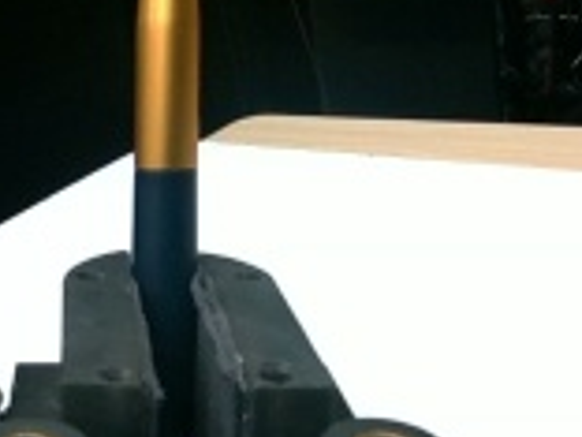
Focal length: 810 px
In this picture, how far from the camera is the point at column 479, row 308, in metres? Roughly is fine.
I'd estimate 0.37 m.
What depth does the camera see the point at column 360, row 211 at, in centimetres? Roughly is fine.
Approximately 48 cm.
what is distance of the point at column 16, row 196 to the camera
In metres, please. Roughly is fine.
The point at column 16, row 196 sits about 1.34 m away.
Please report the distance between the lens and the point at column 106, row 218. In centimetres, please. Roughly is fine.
Approximately 54 cm.
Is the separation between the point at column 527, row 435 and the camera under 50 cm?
Yes
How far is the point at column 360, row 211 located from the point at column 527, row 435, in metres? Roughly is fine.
approx 0.20 m
